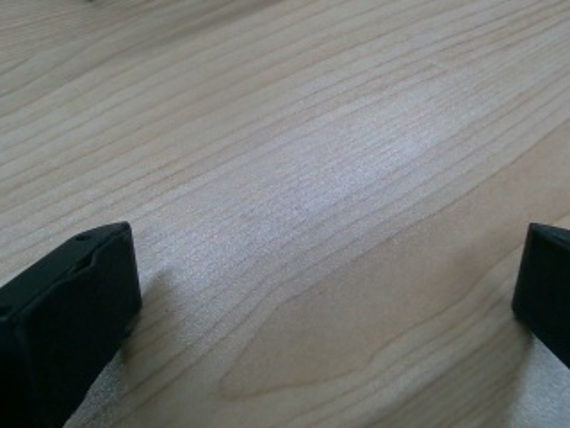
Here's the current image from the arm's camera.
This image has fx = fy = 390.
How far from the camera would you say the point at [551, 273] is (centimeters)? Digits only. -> 7.5
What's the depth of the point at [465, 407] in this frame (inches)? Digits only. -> 3.5
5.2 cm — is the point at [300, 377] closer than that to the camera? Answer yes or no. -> No
